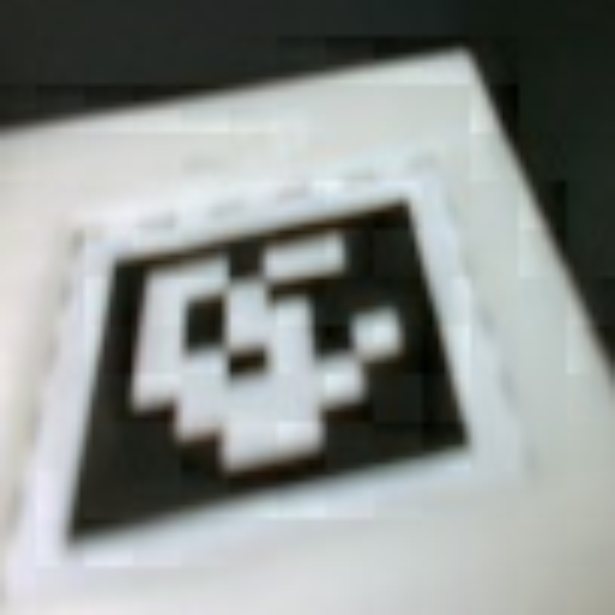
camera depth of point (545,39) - 0.082 m
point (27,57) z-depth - 0.079 m
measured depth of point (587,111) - 0.084 m
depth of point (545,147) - 0.084 m
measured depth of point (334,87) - 0.081 m
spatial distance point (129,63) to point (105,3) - 0.003 m
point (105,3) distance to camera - 0.078 m
